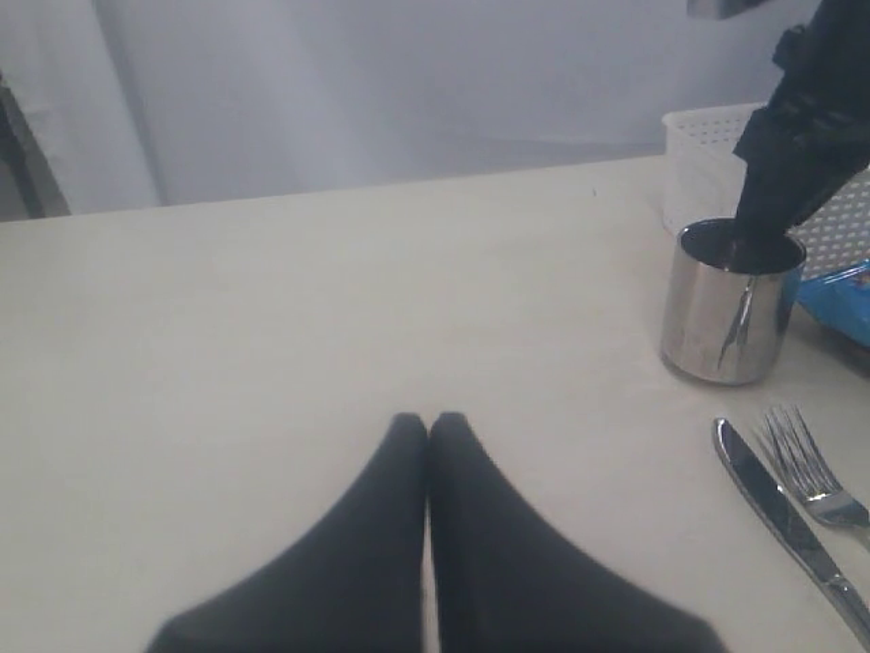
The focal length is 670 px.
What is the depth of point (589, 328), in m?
0.460
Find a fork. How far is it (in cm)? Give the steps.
Position in the image: (790, 448)
Opposite edges: (767, 412), (847, 529)
Size in the image = √((847 − 767)² + (529 − 412)²) = 142 px
Physical size ≈ 7.6 cm
Distance = focal length × physical size / size in the image = 670 × 7.6 / 142 = 35.9 cm
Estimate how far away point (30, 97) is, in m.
0.707
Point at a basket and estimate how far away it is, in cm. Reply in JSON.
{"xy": [704, 176], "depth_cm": 47.7}
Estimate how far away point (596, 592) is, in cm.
6.2
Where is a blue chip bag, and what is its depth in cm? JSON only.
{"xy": [835, 298], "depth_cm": 40.0}
